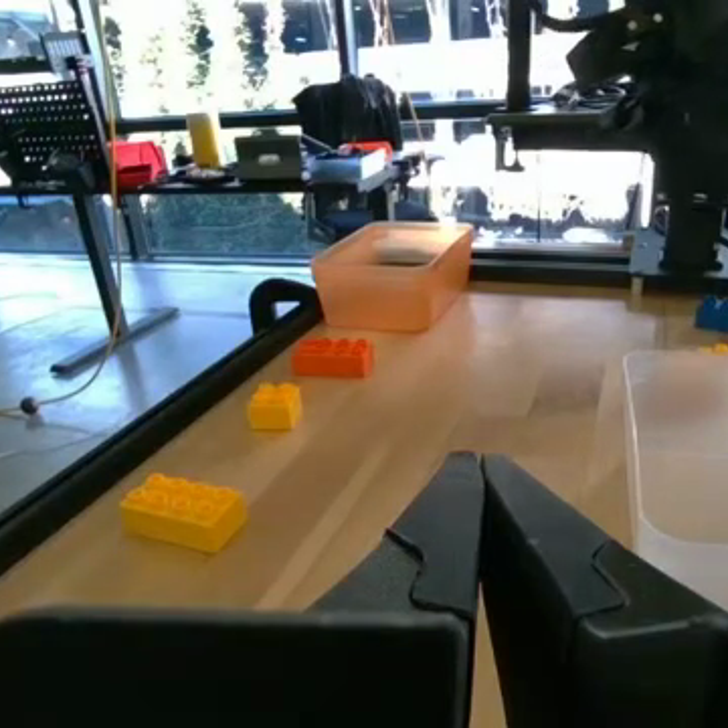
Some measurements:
After a left-right flip of the image, is the yellow block at (180, 512) to the left or right of the blue block at (724, 314)? right
After turning the picture upside down, would the yellow block at (180, 512) end up nearer the bottom edge than the orange block at (328, 356)? no
If the yellow block at (180, 512) is dragged toward the blue block at (724, 314), which side of the yellow block at (180, 512) trails, left or right? left
If the robot collected items in top-down order as shown in the photo, which of the blue block at (724, 314) or the yellow block at (180, 512) would be collected later? the yellow block
